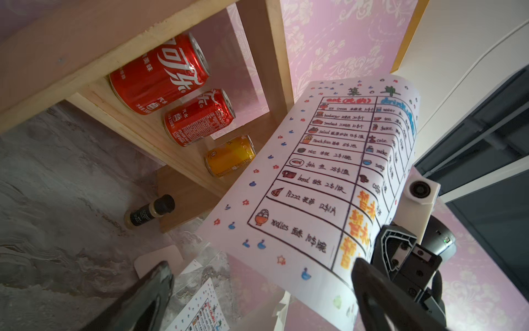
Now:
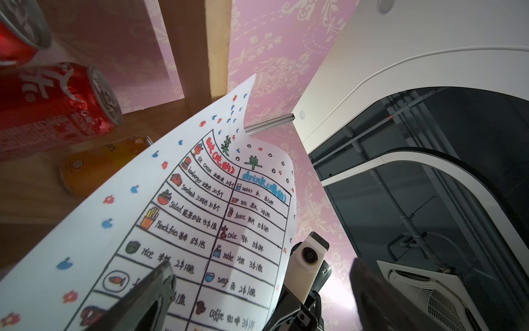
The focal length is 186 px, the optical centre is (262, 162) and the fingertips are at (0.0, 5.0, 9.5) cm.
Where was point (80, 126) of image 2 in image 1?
[218, 118]
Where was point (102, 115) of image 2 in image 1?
[227, 110]
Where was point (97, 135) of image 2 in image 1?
[225, 124]
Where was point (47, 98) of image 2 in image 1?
[207, 104]
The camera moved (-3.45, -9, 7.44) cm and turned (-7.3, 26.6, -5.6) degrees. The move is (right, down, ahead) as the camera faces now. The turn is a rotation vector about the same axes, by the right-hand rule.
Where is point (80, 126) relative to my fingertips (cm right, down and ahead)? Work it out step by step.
Same point in image 1: (218, 118)
Lens distortion: small
Without the rotation = (218, 118) rotated by (7.3, -26.6, 5.6) degrees = (109, 65)
Parallax in y = 65 - 126 = -61 px
Pixels from centre = 65 - 162 = -97 px
Depth = (focal length * move down - pixels from centre * move ahead) / parallax = (186 * (-9) - (-97) * 7.44) / (-61) = (-1674 - (-721.68)) / (-61) = -952.32 / (-61) = 15.6 cm
Right of the camera ≈ -15.4 cm
Down from the camera ≈ -2.8 cm
Offset = (right, down, depth) - fingertips = (-15.4, -2.8, 15.6) - (0.0, 5.0, 9.5) = (-15.4, -7.8, 6.1) cm
Would closing now pinch that exact spot? no
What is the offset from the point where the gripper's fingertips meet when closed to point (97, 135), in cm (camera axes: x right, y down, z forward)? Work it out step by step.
Same point in image 1: (225, 124)
Lens distortion: small
Without the rotation = (225, 124) rotated by (7.3, -26.6, 5.6) degrees = (120, 76)
Parallax in y = 76 - 135 = -59 px
Pixels from centre = 76 - 162 = -86 px
Depth = (focal length * move down - pixels from centre * move ahead) / parallax = (186 * (-9) - (-86) * 7.44) / (-59) = (-1674 - (-639.84)) / (-59) = -1034.16 / (-59) = 17.5 cm
Right of the camera ≈ -15.6 cm
Down from the camera ≈ -2.4 cm
Offset = (right, down, depth) - fingertips = (-15.6, -2.4, 17.5) - (0.0, 5.0, 9.5) = (-15.6, -7.4, 8.0) cm
Would closing now pinch that exact spot? no
